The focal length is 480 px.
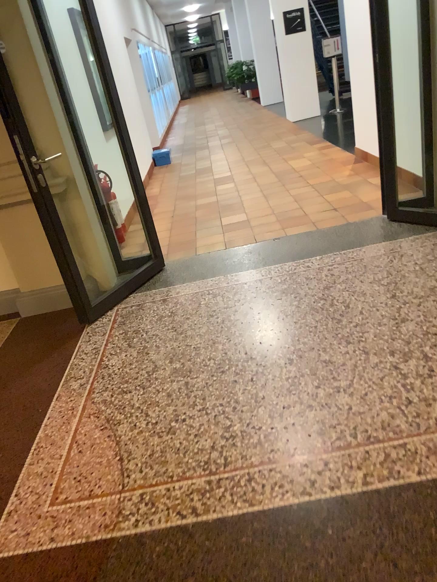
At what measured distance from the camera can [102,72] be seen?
3.43 metres

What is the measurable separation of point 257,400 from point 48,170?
2.10 meters

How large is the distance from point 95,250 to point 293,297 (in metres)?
1.52

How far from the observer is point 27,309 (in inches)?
138

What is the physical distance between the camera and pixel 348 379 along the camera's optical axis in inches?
82.7

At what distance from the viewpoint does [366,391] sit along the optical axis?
6.58ft

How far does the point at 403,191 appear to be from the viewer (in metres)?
4.25

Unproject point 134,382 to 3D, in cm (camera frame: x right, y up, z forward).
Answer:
(-41, -49, 242)

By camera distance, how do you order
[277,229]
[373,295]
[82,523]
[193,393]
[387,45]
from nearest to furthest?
[82,523] → [193,393] → [373,295] → [387,45] → [277,229]

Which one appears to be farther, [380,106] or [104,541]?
[380,106]

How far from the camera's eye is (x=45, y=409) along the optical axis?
2.37m

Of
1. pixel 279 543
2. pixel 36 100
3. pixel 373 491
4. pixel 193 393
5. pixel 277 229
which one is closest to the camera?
pixel 279 543

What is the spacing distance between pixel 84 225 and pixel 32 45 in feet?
3.80

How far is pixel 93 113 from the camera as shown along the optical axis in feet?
15.0

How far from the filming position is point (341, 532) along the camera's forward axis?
4.77 feet

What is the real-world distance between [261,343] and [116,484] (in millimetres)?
1024

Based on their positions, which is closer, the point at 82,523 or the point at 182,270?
the point at 82,523

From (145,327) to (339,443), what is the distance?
58.9 inches

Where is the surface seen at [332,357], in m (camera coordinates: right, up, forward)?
(0.54, -0.34, 2.28)

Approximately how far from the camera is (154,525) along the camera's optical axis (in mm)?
1617

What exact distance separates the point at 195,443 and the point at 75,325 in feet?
5.10

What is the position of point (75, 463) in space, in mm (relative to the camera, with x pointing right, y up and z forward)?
(-576, -726, 1960)

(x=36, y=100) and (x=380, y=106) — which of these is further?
(x=380, y=106)
